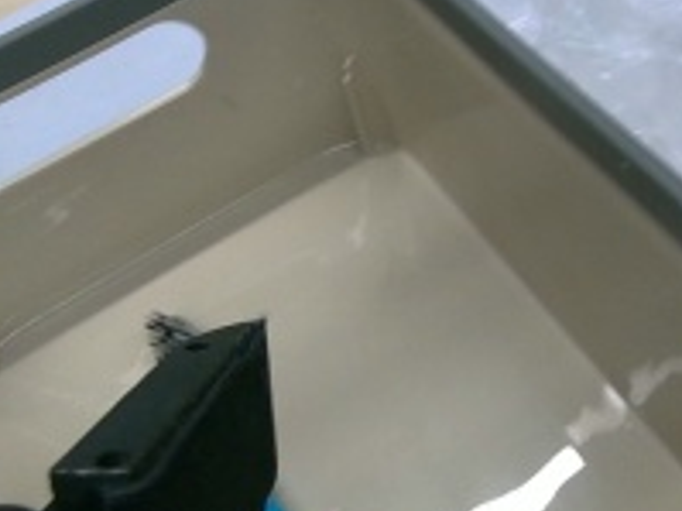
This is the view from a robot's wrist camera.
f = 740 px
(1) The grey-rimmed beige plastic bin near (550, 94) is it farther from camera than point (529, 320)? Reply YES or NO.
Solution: NO
